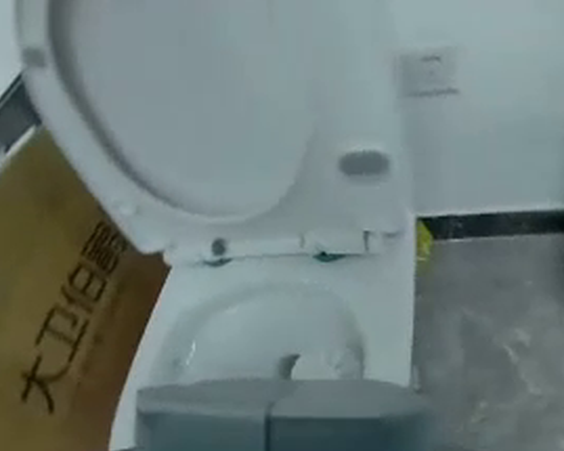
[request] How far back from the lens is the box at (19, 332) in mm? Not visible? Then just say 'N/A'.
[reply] Approximately 401 mm.
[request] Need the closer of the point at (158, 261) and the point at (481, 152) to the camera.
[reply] The point at (481, 152).
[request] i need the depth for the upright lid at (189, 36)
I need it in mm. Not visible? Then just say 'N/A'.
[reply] Approximately 243 mm.
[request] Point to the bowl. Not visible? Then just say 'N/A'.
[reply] (269, 336)
